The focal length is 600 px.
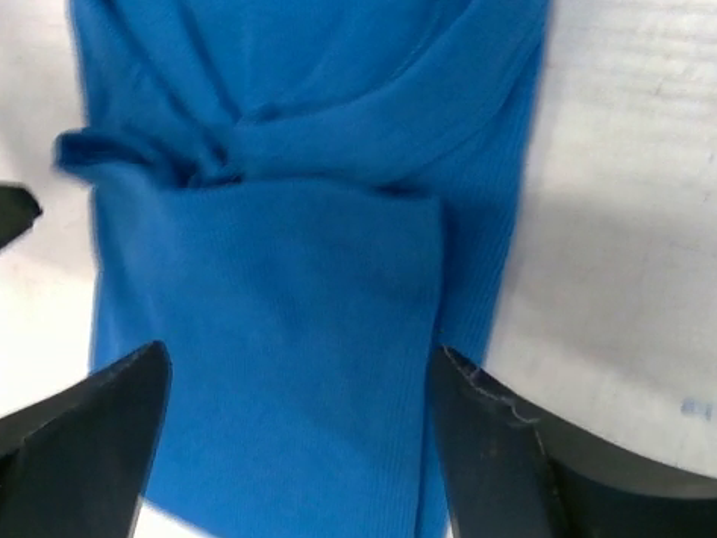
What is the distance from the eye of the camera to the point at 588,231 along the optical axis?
0.525ft

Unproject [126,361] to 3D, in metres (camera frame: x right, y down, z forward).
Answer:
(-0.049, 0.020, 0.123)

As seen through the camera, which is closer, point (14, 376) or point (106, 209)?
point (106, 209)

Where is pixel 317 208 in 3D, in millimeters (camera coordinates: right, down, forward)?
(-13, -19, 189)

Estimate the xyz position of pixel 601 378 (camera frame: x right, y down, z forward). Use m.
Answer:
(0.067, 0.030, 0.168)

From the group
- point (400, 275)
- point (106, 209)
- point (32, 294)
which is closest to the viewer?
point (400, 275)

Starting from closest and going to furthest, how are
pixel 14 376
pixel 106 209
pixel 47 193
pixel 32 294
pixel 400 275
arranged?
1. pixel 400 275
2. pixel 106 209
3. pixel 47 193
4. pixel 32 294
5. pixel 14 376

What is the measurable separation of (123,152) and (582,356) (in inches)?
7.40

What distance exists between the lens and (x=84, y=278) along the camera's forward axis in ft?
1.00

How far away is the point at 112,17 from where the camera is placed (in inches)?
8.99

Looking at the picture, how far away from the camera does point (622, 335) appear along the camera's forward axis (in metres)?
0.16

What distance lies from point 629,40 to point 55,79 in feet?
0.82

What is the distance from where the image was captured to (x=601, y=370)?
0.548 feet

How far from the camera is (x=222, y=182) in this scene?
212mm

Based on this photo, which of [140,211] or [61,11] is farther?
[61,11]

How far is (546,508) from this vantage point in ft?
0.24

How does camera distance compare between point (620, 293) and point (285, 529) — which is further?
point (285, 529)

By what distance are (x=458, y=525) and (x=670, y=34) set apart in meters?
0.12

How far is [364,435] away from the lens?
205 mm

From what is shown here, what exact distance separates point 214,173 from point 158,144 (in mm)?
38

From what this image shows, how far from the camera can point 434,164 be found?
17.1cm

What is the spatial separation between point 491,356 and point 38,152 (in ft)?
0.83

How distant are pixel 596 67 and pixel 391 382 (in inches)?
4.30
